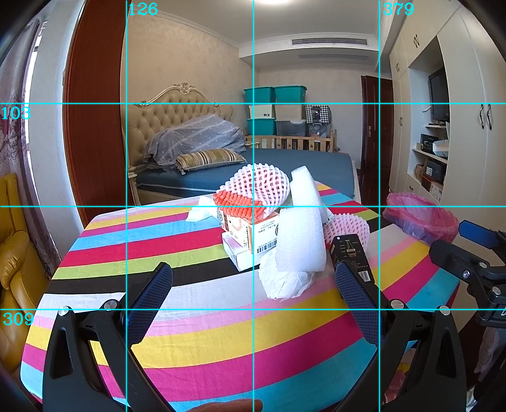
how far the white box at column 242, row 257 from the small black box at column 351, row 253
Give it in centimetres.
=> 15.6 cm
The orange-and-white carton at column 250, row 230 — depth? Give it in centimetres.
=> 25.4 cm
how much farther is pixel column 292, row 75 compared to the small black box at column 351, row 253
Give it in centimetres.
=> 331.9 cm
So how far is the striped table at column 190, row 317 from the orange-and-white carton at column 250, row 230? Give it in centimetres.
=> 14.0 cm
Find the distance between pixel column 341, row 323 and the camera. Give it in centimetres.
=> 19.1 cm
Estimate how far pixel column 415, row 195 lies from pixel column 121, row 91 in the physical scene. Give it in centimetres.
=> 243.9 cm
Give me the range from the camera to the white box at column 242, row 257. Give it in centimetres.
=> 28.3 cm
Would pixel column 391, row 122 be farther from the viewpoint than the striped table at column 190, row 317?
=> Yes
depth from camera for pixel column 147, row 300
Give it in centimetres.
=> 7.4 cm
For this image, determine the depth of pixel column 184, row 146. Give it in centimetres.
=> 173.8 cm
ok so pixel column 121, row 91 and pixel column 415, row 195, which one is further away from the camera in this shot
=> Pixel column 121, row 91
